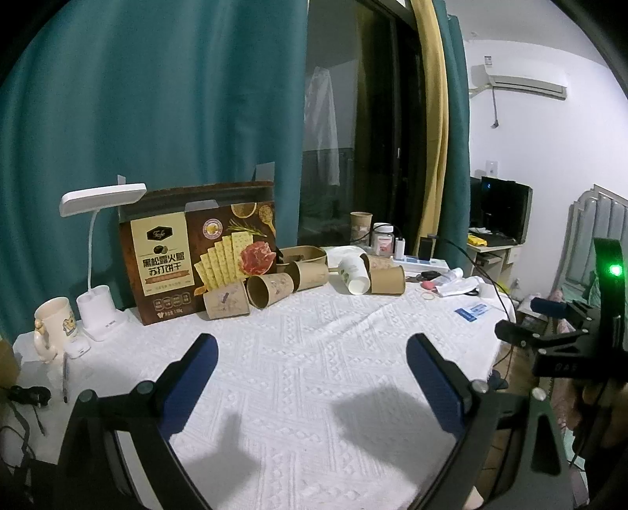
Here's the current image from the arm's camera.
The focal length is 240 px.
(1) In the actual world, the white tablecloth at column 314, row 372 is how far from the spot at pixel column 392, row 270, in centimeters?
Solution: around 33cm
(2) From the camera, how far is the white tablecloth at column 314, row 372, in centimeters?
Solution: around 34cm
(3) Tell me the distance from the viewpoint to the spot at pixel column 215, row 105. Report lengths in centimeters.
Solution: around 47cm
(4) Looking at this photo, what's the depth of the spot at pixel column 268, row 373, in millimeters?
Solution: around 335mm
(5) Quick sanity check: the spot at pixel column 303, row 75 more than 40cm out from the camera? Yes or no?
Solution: yes
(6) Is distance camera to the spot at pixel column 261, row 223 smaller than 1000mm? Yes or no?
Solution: yes
